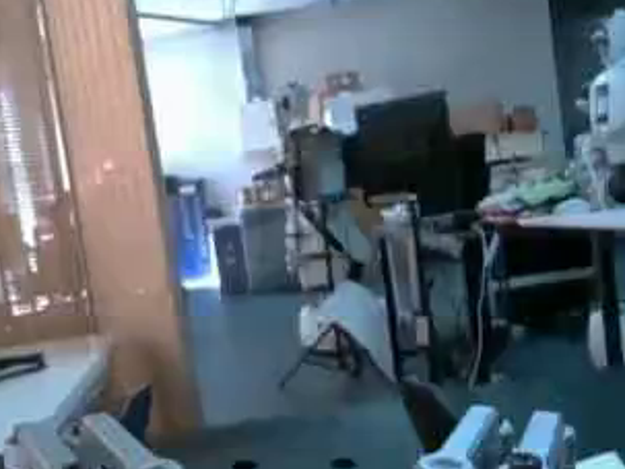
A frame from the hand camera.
Euclidean the spot at pixel 593,451–the spot at pixel 310,153 (feet) ... 9
closest to lens, the spot at pixel 593,451 or the spot at pixel 27,368 ... spot at pixel 593,451
range to the spot at pixel 522,73 (feet) ... 25
closest to lens, the spot at pixel 116,162 or the spot at pixel 310,153 ... spot at pixel 116,162
the spot at pixel 539,275 z-depth (feet) ... 13
viewer distance to the spot at pixel 549,341 (feet) ... 12
